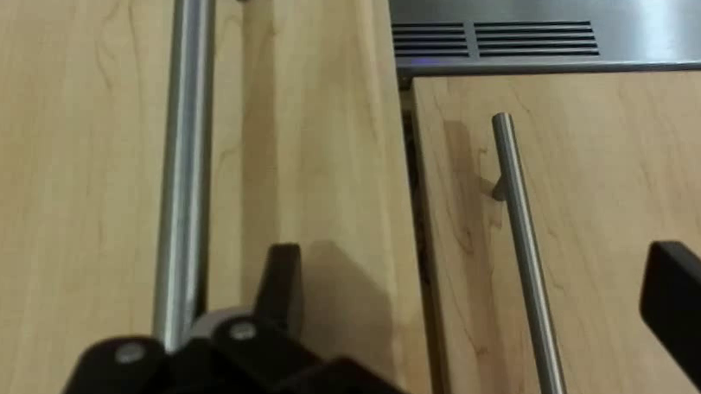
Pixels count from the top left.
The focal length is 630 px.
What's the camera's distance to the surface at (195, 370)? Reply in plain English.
It's about 0.112m away.
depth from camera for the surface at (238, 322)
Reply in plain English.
0.115m from the camera.
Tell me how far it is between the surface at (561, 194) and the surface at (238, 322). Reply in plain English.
About 0.309m, straight-line.
